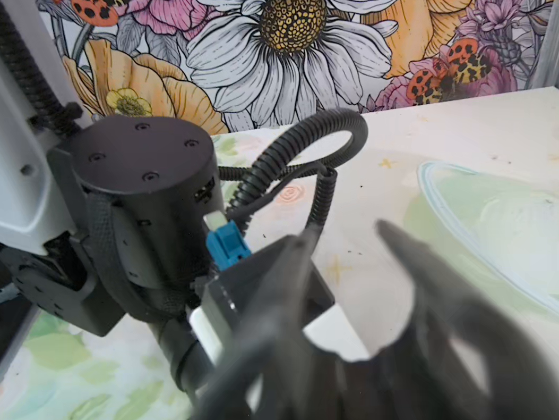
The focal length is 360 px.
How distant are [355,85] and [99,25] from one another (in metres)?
0.370

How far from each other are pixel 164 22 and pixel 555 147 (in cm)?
55.9

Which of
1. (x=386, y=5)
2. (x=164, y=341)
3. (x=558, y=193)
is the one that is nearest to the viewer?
(x=164, y=341)

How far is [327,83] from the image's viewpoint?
0.597 metres

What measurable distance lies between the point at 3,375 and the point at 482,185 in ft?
1.582

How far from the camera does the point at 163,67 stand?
58.7 cm

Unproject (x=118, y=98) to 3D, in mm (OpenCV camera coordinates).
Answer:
(-233, -154, 610)

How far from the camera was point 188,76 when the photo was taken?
1.943 feet

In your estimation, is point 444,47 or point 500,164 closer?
point 500,164

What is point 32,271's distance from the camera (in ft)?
0.728

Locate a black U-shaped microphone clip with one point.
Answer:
(381, 393)

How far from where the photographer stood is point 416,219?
1.204 feet

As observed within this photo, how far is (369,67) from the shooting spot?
22.93 inches

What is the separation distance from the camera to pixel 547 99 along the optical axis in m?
0.511

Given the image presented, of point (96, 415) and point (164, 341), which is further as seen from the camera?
point (96, 415)

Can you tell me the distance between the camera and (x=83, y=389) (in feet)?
0.970

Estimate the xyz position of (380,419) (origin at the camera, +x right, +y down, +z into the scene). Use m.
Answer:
(0.023, 0.045, 0.077)

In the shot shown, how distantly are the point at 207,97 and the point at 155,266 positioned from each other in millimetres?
475
